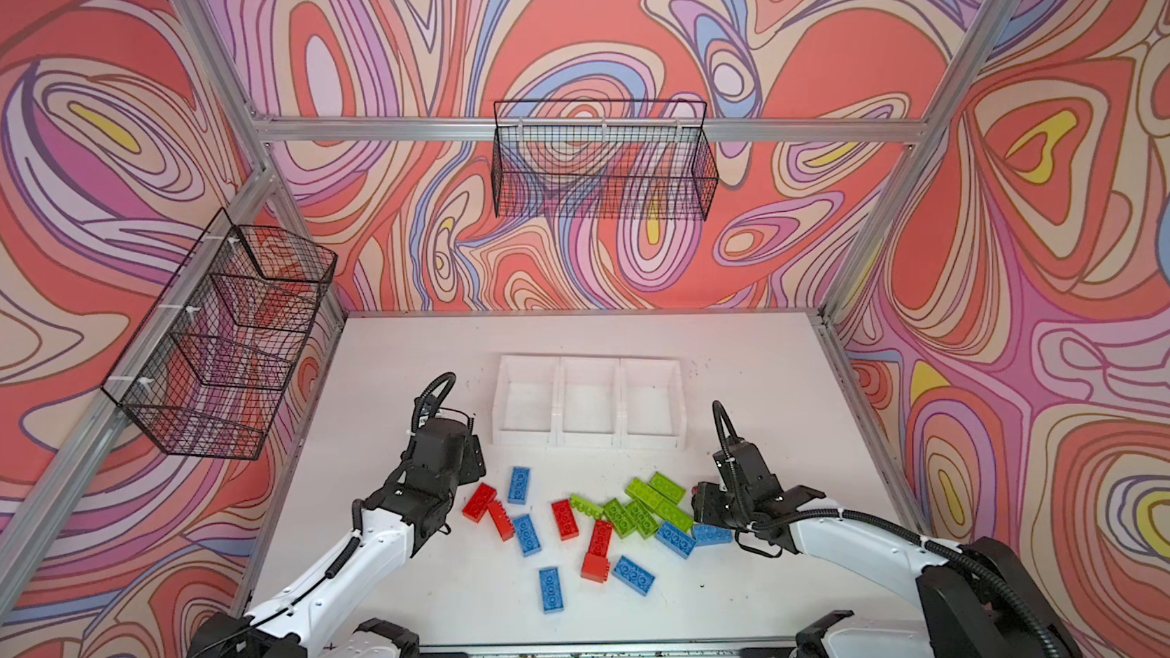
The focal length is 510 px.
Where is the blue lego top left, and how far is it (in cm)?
(520, 480), 94.3 cm
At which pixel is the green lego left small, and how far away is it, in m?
(594, 512), 0.896 m
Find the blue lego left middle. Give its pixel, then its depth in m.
(530, 542), 0.861 m
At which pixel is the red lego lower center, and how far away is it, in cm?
(597, 559), 84.2 cm
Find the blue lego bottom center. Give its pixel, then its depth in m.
(626, 570), 0.835 m
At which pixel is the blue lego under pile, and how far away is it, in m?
(677, 540), 0.868 m
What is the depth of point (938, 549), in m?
0.48
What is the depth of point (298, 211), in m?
1.04
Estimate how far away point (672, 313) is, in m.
1.27
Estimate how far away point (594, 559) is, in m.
0.84
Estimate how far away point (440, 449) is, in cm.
64.6
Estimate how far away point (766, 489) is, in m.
0.71
